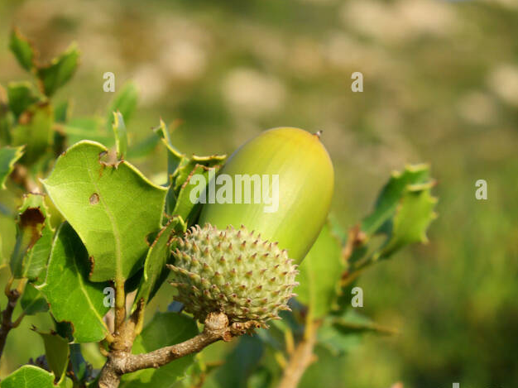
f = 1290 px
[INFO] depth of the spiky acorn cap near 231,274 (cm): 17.5
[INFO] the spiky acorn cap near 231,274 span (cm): 1.7
